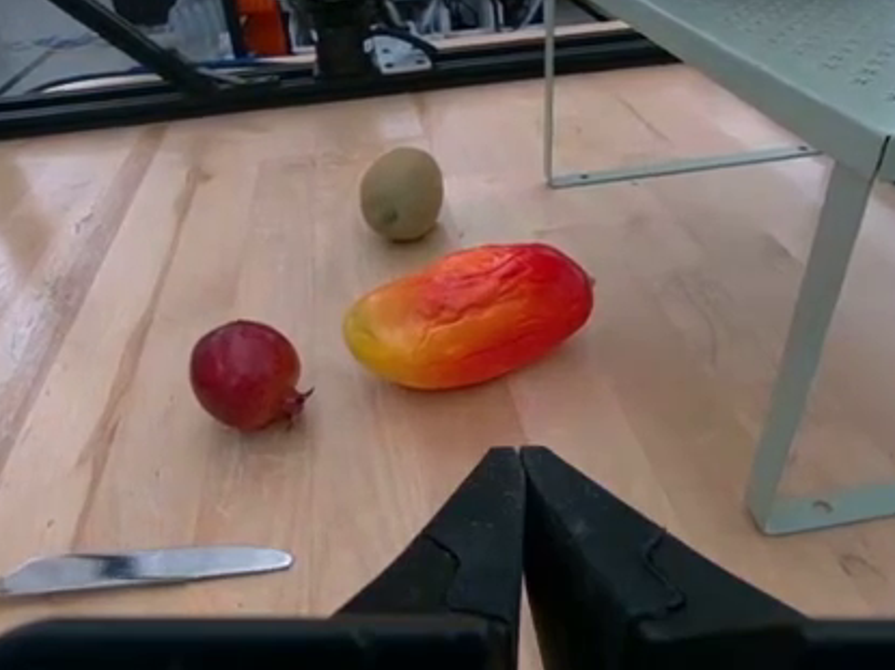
**Could you tell me the width of the brown-green oval fruit at [404, 179]?**
about 0.052 m

**How long is the red-orange-yellow oblong fruit at [466, 319] from one end to the other?**
about 0.112 m

**Hey, how wide's the red-orange-yellow oblong fruit at [466, 319]?**
about 0.061 m

